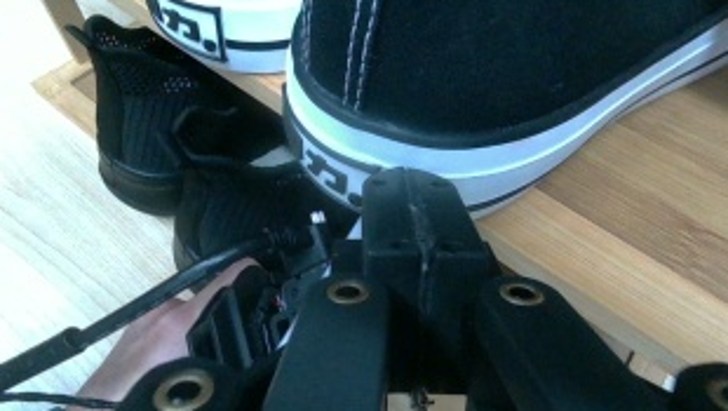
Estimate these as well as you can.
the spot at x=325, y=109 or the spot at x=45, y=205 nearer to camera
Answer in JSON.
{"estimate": "spot at x=325, y=109"}

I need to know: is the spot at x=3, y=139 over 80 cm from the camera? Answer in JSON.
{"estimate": false}

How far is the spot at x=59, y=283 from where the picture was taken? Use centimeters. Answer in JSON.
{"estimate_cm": 31.1}

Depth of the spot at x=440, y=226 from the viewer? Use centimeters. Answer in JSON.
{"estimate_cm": 8.5}

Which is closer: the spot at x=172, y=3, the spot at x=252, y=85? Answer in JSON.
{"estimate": "spot at x=172, y=3"}

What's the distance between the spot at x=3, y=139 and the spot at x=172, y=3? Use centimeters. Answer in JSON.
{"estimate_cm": 31.2}

